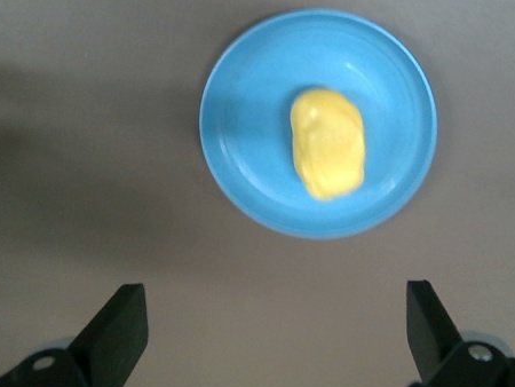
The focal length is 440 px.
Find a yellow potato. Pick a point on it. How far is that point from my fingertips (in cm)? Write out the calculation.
Where the fingertips would meet: at (276, 290), depth ~ 16.4 cm
Yellow potato: at (327, 124), depth ~ 34.1 cm
Ahead = object depth - fingertip depth = 34.1 - 16.4 = 17.7 cm
Right of the fingertips ~ 2.7 cm
Down from the fingertips ~ -6.3 cm
Straight-line distance = sqrt(ahead**2 + right**2 + down**2) = sqrt(17.7**2 + 2.7**2 + (-6.3)**2) = 19.0 cm
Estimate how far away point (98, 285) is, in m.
0.45
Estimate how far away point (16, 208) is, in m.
0.43
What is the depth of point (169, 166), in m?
0.41
